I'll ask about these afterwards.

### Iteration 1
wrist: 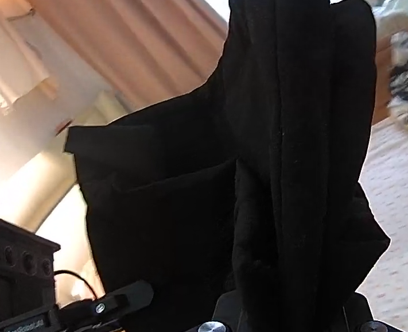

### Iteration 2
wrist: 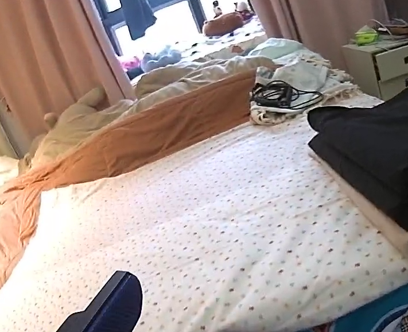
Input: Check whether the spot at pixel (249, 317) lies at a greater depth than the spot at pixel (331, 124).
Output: No
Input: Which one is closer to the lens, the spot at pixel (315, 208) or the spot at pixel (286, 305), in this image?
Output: The spot at pixel (286, 305) sits closer.
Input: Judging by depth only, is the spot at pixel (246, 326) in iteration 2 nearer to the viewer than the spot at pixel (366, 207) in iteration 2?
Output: Yes
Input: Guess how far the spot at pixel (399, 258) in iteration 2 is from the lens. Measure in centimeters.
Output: 37 cm, roughly.
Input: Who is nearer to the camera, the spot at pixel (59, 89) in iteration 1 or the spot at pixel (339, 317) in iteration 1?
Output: Pretty sure it's the spot at pixel (339, 317) in iteration 1.
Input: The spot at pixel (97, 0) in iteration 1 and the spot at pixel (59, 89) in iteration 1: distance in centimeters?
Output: approx 57 cm
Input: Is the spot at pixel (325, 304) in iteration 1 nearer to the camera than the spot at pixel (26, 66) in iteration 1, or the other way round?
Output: Looks like the spot at pixel (325, 304) in iteration 1.
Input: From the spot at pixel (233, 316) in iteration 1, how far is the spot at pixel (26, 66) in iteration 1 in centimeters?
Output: The distance is about 218 cm.
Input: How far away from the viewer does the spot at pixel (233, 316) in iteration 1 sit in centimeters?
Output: It's 9 cm away.
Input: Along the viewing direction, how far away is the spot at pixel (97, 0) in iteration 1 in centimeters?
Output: About 173 cm.
